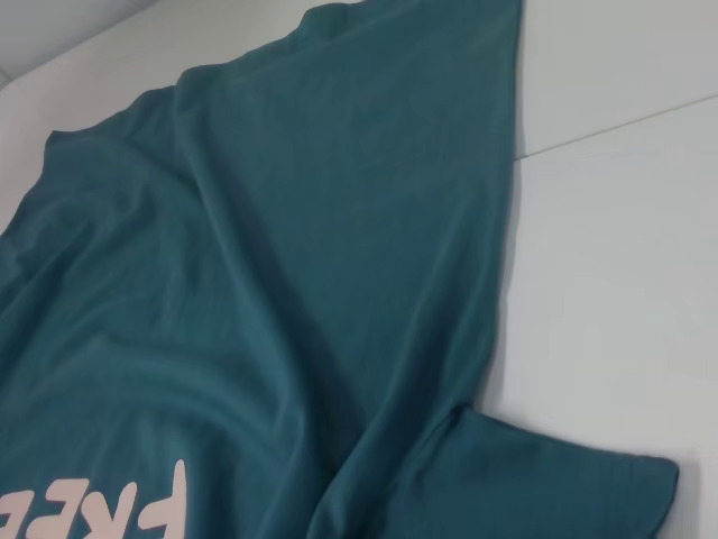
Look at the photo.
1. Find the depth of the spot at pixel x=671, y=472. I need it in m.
0.213
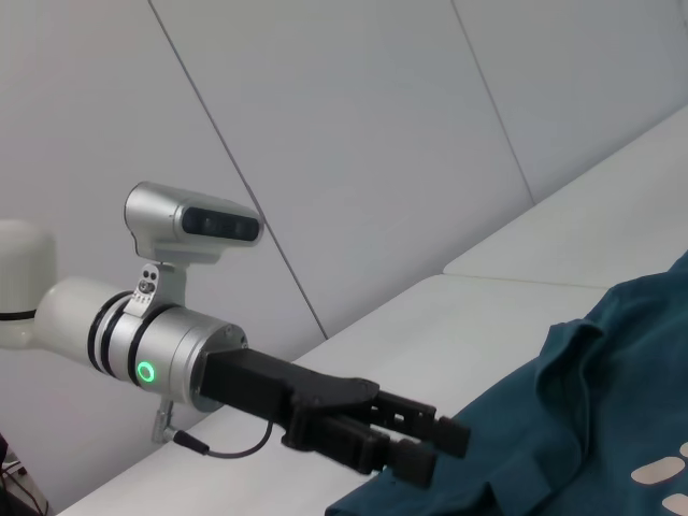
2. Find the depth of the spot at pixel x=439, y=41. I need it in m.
0.922
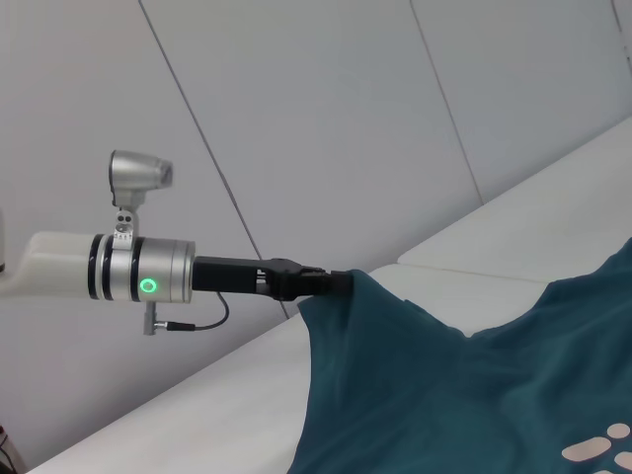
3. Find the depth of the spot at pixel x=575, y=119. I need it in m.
1.060
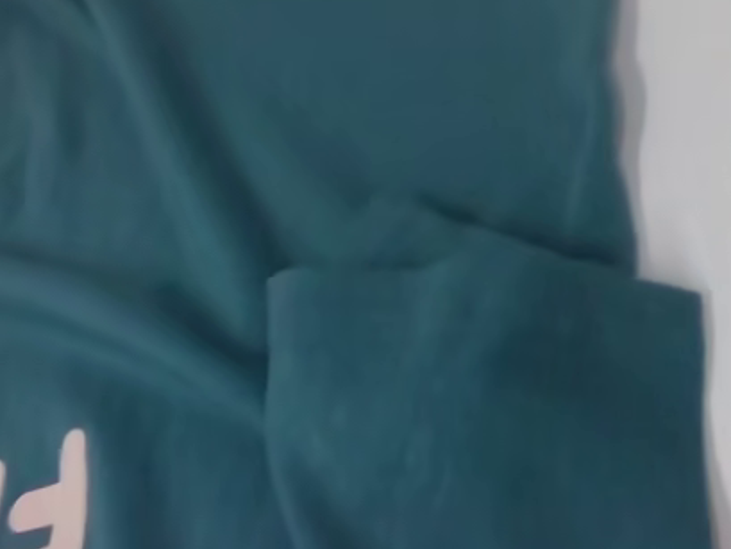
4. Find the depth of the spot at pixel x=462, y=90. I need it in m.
0.332
